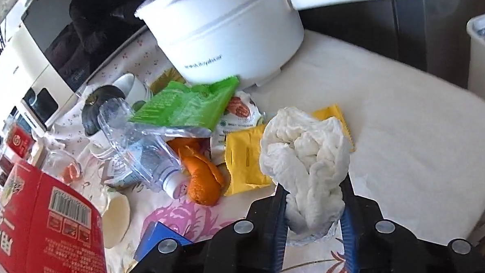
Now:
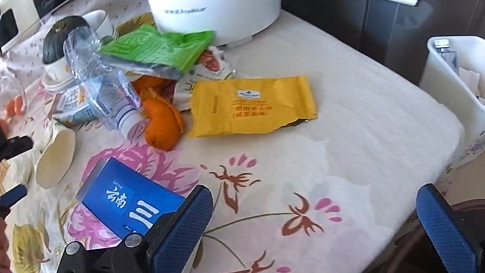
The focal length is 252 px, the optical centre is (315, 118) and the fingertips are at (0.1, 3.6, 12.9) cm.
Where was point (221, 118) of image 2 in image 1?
[255, 170]
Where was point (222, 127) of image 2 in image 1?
[256, 180]
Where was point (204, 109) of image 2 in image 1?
[237, 164]
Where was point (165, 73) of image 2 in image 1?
[195, 133]
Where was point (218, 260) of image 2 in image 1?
out of view
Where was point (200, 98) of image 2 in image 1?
[232, 152]
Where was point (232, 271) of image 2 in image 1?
out of view
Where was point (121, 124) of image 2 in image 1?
[165, 186]
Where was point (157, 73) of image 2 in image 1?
[188, 133]
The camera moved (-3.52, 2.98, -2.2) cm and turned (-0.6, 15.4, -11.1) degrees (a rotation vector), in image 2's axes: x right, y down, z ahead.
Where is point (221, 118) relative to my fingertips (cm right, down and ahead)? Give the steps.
Match in image 1: (255, 170)
Lens distortion: small
With the camera's turn undone = (255, 170) rotated by (0.6, -15.4, 11.1) degrees = (167, 152)
Disparity in x = 167 - 221 = -54 px
Pixels from centre = 167 - 315 = -148 px
Depth = (focal length * move right - pixels from centre * move ahead) / disparity = (252 * (-3.52) - (-148) * (-2.2)) / (-54) = (-887.04 - 325.6) / (-54) = -1212.64 / (-54) = 22.5 cm
Right of the camera ~ -8.8 cm
Down from the camera ~ 0.0 cm
Offset = (right, down, depth) - fingertips = (-8.8, 0.0, 22.5) - (0.1, 3.6, 12.9) = (-8.9, -3.6, 9.6) cm
Would the fingertips close on that exact spot? no
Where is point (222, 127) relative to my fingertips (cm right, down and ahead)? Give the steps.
Match in image 1: (256, 180)
Lens distortion: small
With the camera's turn undone = (256, 180) rotated by (0.6, -15.4, 11.1) degrees = (166, 163)
Disparity in x = 166 - 222 = -56 px
Pixels from centre = 166 - 315 = -149 px
Depth = (focal length * move right - pixels from centre * move ahead) / disparity = (252 * (-3.52) - (-149) * (-2.2)) / (-56) = (-887.04 - 327.8) / (-56) = -1214.84 / (-56) = 21.7 cm
Right of the camera ~ -8.5 cm
Down from the camera ~ 0.8 cm
Offset = (right, down, depth) - fingertips = (-8.5, 0.8, 21.7) - (0.1, 3.6, 12.9) = (-8.6, -2.8, 8.8) cm
Would the fingertips close on that exact spot? no
